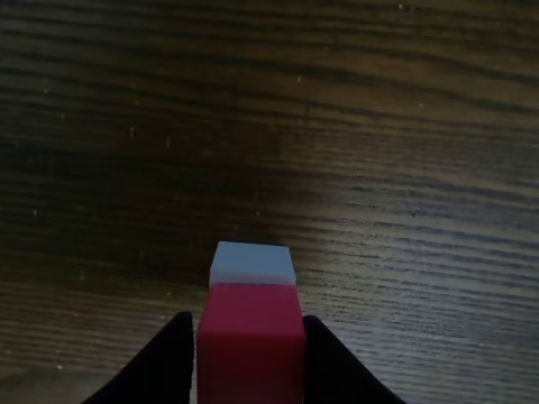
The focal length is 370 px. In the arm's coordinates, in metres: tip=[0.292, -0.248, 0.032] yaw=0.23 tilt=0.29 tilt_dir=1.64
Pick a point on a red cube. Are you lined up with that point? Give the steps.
Red cube: at (249, 314)
Where the gripper would land: (242, 337)
Offset right in the image ≈ 0.002 m
Offset up in the image ≈ 0.010 m
Image right, in the arm's axes = (cos(yaw), sin(yaw)) = (cos(0.23), sin(0.23)) = (0.974, 0.228)
Image up, in the arm's axes = (-sin(yaw), cos(yaw)) = (-0.228, 0.974)
Move = offset right × image right + offset up × image up = 0.002 × (0.974, 0.228) + 0.010 × (-0.228, 0.974) = (0.000, 0.010) m
Target = tip + move = (0.292, -0.248) + (0.000, 0.010) = (0.292, -0.238) m
Distance to move = √(0.000² + 0.010²) = 0.010 m
Lined up (within 0.02 m)? 0.010 < 0.02, so yes
